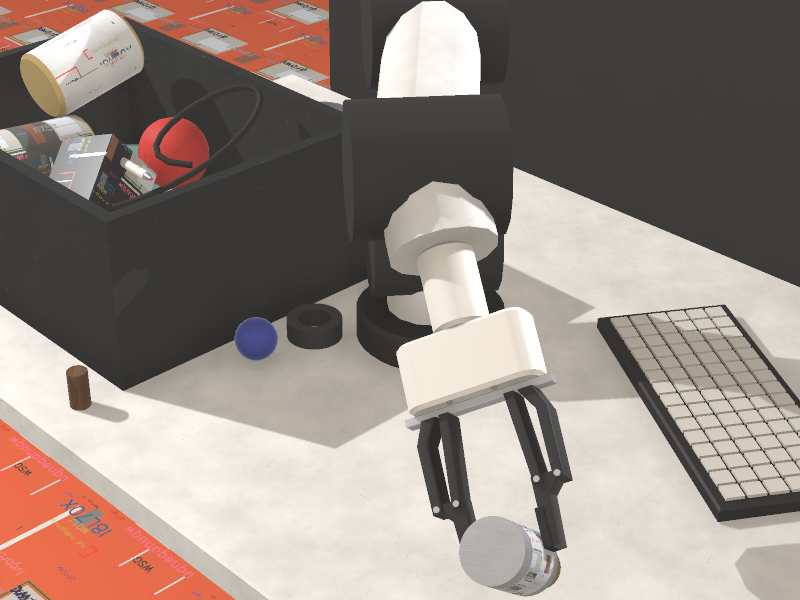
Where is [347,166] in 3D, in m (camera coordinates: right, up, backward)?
(-0.039, 0.099, -1.135)

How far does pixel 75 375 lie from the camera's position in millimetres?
1323

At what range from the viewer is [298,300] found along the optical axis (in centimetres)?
148.6

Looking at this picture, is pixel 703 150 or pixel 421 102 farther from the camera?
pixel 703 150

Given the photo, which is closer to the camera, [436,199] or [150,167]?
[436,199]

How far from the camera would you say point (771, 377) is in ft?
4.474

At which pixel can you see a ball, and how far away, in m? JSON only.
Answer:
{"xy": [256, 338], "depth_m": 1.388}

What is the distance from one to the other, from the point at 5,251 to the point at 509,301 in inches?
19.19

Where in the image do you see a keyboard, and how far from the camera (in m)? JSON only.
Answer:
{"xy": [715, 406], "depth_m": 1.323}

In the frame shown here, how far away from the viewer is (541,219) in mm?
1661

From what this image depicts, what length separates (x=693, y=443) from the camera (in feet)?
4.191

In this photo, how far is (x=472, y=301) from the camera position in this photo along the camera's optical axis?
1082mm

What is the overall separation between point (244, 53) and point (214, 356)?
8.655 feet

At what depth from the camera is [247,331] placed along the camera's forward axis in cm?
139.0

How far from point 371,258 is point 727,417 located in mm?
343

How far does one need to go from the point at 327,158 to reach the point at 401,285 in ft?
0.515

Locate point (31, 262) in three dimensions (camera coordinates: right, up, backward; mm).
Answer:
(-340, 35, -1412)

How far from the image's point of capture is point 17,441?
2474 millimetres
